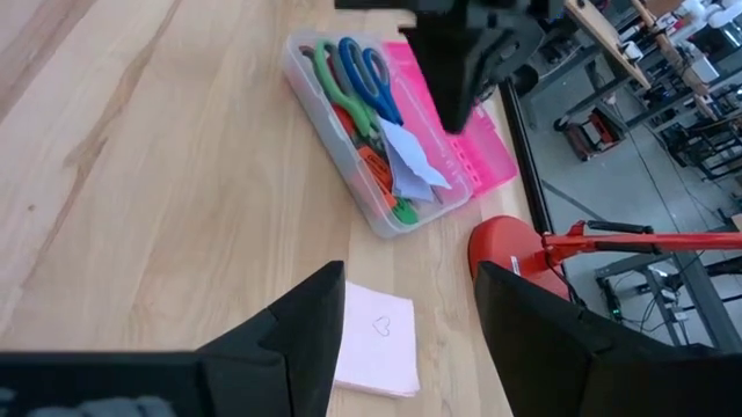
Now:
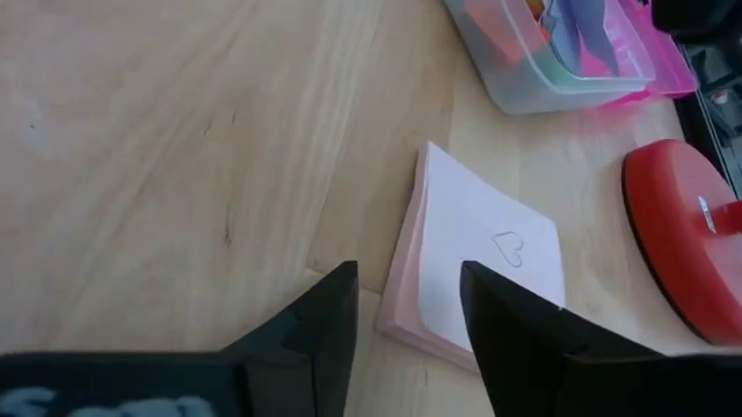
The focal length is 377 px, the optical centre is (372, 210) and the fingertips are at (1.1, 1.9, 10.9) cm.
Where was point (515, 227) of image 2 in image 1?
[385, 312]
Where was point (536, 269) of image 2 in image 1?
[397, 333]
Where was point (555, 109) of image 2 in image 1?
[412, 230]
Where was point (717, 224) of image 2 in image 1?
[522, 270]
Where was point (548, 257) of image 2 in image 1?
[406, 324]
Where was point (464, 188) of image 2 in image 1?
[356, 298]
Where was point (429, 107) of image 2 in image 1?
[336, 251]
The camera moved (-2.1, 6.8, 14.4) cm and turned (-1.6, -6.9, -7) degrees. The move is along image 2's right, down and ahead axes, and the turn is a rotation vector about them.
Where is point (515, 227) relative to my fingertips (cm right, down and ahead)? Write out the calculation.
Match in image 1: (385, 312)
Lens distortion: small
Corrected for the turn = (385, 312) rotated by (1.6, 6.9, 7) degrees = (418, 305)
Parallax in x = 418 - 515 = -97 px
Pixels from centre = 418 - 372 = 46 px
Depth = (focal length × move right - pixels from centre × move ahead) / parallax = (377 × (-2.1) - 46 × 14.4) / (-97) = (-791.7 - 662.4) / (-97) = -1454.1 / (-97) = 15.0 cm
Right of the camera = (x - centre x) × depth / focal length = (515 - 372) × 15.0 / 377 = 5.7 cm
Down from the camera = (y - centre y) × depth / focal length = (227 - 210) × 15.0 / 377 = 0.7 cm
Offset = (right, down, depth) - fingertips = (5.7, 0.7, 15.0) - (1.1, 1.9, 10.9) = (4.6, -1.2, 4.1) cm
Would the fingertips close on that exact spot? no
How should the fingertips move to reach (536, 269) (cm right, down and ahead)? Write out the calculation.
Match in image 1: (397, 333)
Lens distortion: small
Corrected for the turn = (397, 333) rotated by (1.6, 6.9, 7) degrees = (428, 328)
Parallax in x = 428 - 536 = -108 px
Pixels from centre = 428 - 372 = 56 px
Depth = (focal length × move right - pixels from centre × move ahead) / parallax = (377 × (-2.1) - 56 × 14.4) / (-108) = (-791.7 - 806.4) / (-108) = -1598.1 / (-108) = 14.8 cm
Right of the camera = (x - centre x) × depth / focal length = (536 - 372) × 14.8 / 377 = 6.4 cm
Down from the camera = (y - centre y) × depth / focal length = (269 - 210) × 14.8 / 377 = 2.3 cm
Offset = (right, down, depth) - fingertips = (6.4, 2.3, 14.8) - (1.1, 1.9, 10.9) = (5.3, 0.4, 3.9) cm
Would the fingertips close on that exact spot? no
